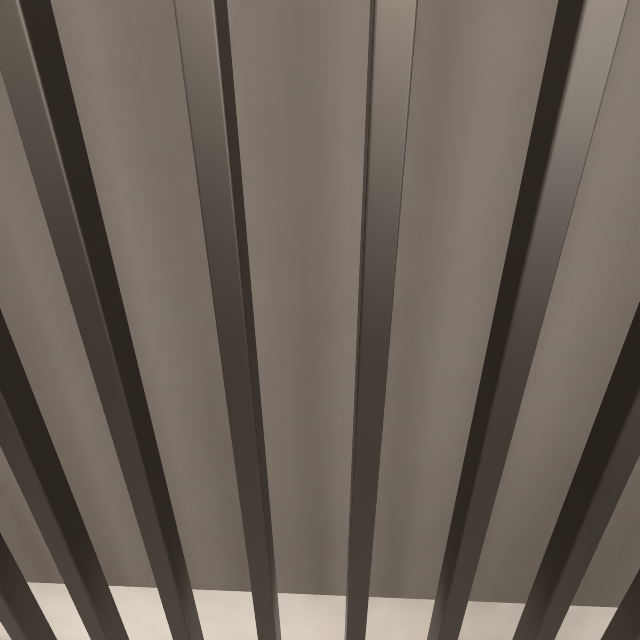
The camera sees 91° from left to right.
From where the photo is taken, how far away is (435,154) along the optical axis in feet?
0.85

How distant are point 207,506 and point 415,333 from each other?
0.36 meters

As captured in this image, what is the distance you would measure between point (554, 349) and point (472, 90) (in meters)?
0.25

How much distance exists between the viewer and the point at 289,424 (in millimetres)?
363

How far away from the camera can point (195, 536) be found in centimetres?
43.9

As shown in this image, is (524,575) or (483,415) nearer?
(483,415)

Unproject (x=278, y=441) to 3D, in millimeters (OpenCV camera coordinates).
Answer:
(-50, 146, 373)

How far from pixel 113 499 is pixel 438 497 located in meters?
0.43

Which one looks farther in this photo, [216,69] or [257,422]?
[257,422]

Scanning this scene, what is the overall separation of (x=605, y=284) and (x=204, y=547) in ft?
1.92

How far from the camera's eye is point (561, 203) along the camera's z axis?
0.18 meters

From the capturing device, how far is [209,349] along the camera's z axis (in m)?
0.33

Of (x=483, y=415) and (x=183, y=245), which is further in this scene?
(x=183, y=245)

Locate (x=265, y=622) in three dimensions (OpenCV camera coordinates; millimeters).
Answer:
(-61, 338, 347)

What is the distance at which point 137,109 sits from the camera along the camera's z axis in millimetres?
256

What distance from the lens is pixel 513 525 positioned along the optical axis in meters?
0.41

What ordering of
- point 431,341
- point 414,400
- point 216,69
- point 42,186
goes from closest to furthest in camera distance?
1. point 216,69
2. point 42,186
3. point 431,341
4. point 414,400

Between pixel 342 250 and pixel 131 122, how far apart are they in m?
0.21

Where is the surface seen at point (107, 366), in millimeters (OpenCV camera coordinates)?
(-162, 35, 236)

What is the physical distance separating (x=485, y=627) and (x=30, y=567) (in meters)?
0.82

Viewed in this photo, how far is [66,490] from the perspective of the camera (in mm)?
313

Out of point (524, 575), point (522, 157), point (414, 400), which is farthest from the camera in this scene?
point (524, 575)

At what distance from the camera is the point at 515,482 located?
0.38 metres
